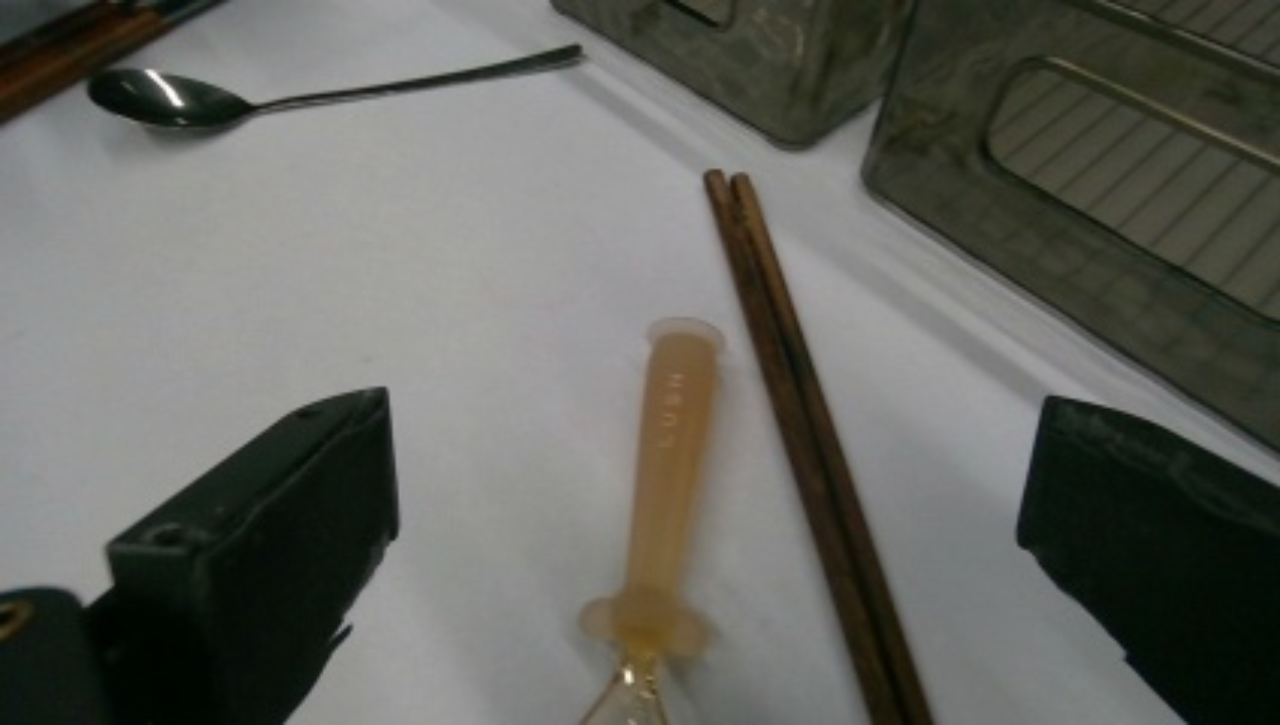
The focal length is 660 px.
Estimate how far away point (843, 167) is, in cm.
22.4
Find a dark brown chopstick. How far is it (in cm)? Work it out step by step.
Location: (819, 466)
Edge pixels: (788, 457), (837, 441)
Apparent size = √((837 − 788)² + (457 − 441)²) = 52 px
Physical size ≈ 1.3 cm
Depth = focal length × physical size / apparent size = 660 × 1.3 / 52 = 16.5 cm
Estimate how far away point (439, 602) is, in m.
0.150
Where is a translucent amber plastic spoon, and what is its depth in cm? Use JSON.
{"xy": [641, 617], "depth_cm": 13.6}
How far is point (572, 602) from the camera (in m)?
0.148
